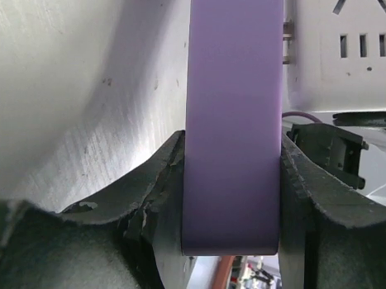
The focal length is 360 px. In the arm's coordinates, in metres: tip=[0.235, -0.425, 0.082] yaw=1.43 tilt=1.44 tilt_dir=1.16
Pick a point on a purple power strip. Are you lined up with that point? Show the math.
Purple power strip: pixel (233, 58)
Where the gripper would land if it went straight down: (131, 124)
Gap right in the picture ≈ 0.021 m
Gap up in the picture ≈ 0.030 m
Picture right, in the arm's axes = (cos(yaw), sin(yaw)) = (cos(1.43), sin(1.43)) = (0.140, 0.990)
Picture up, in the arm's axes = (-sin(yaw), cos(yaw)) = (-0.990, 0.140)
Move = gap right × picture right + gap up × picture up = 0.021 × (0.140, 0.990) + 0.030 × (-0.990, 0.140) = (-0.027, 0.025) m
Goal = tip + move = (0.235, -0.425) + (-0.027, 0.025) = (0.208, -0.400) m
Distance to move = √((-0.027)² + 0.025²) = 0.037 m
Lined up (within 0.02 m)? 0.037 ≥ 0.02, so no
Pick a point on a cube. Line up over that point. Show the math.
Cube: pixel (377, 30)
Where the gripper would land if it went straight down: (131, 124)
Gap right in the picture ≈ 0.041 m
Gap up in the picture ≈ 0.030 m
Picture right, in the arm's axes = (cos(yaw), sin(yaw)) = (cos(1.43), sin(1.43)) = (0.140, 0.990)
Picture up, in the arm's axes = (-sin(yaw), cos(yaw)) = (-0.990, 0.140)
Move = gap right × picture right + gap up × picture up = 0.041 × (0.140, 0.990) + 0.030 × (-0.990, 0.140) = (-0.024, 0.045) m
Goal = tip + move = (0.235, -0.425) + (-0.024, 0.045) = (0.211, -0.380) m
Distance to move = √((-0.024)² + 0.045²) = 0.051 m
Already lined up (within 0.02 m)? 0.051 ≥ 0.02, so no
